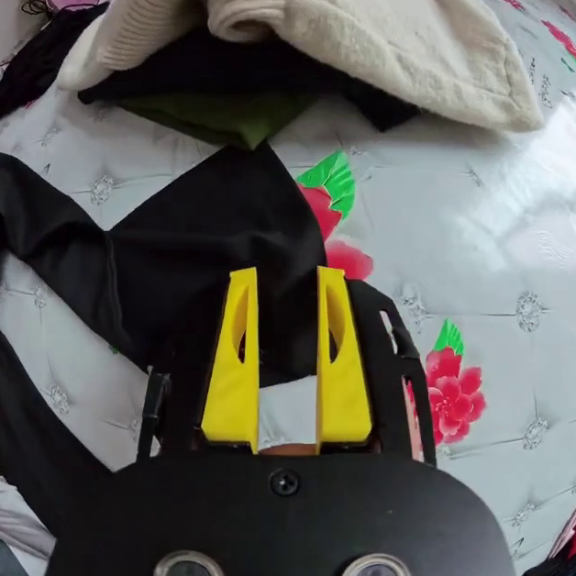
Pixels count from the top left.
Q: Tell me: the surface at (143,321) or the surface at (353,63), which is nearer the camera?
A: the surface at (353,63)
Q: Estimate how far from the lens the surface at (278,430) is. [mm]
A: 147 millimetres, roughly.
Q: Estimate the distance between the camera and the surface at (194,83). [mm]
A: 140 millimetres from the camera.
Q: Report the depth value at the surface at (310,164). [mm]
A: Approximately 158 millimetres.
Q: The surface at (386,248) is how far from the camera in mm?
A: I'd say 151 millimetres.
